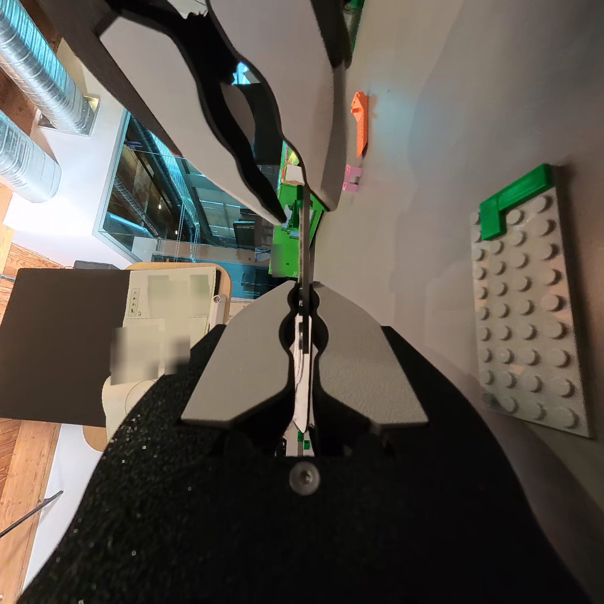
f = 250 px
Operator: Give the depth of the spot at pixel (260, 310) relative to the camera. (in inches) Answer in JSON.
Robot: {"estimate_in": 4.1}
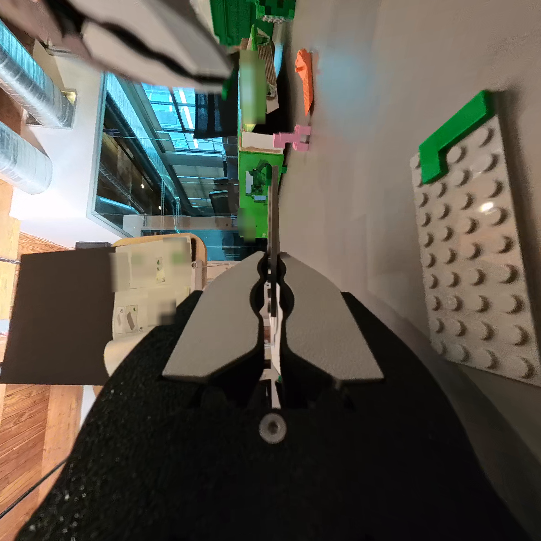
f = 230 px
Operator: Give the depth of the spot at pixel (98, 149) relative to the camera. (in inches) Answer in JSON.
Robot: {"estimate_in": 104.6}
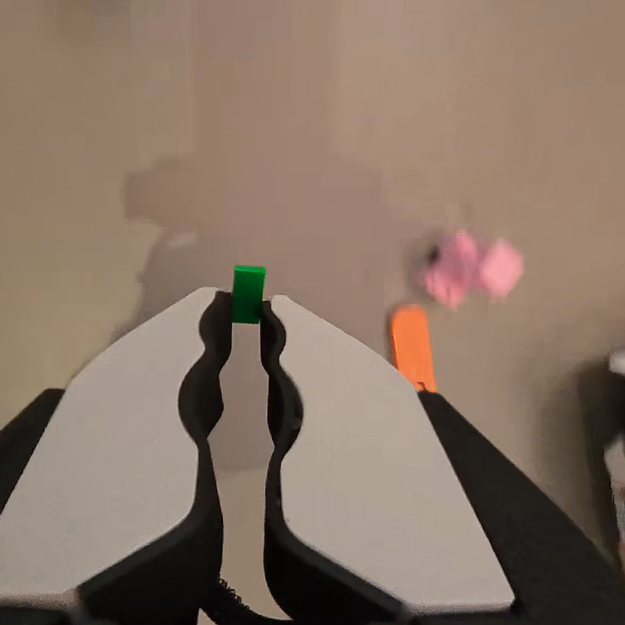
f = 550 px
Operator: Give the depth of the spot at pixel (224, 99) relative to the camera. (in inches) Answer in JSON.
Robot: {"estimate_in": 8.1}
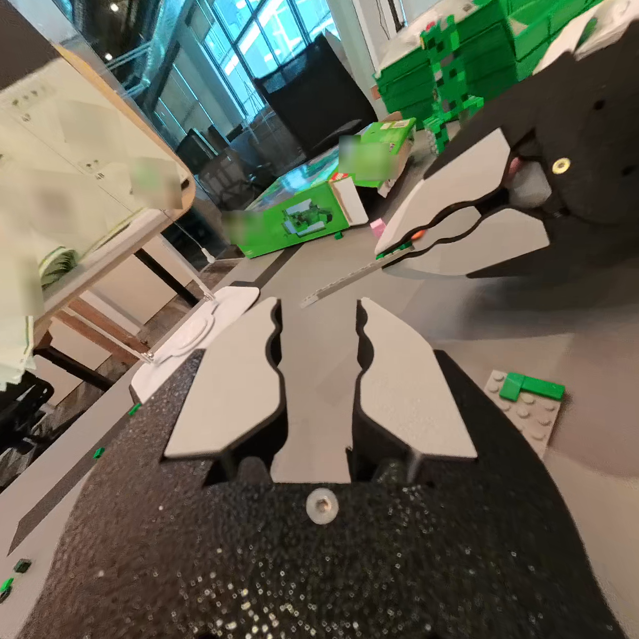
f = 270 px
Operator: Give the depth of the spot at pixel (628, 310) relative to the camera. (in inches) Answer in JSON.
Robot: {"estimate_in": 5.8}
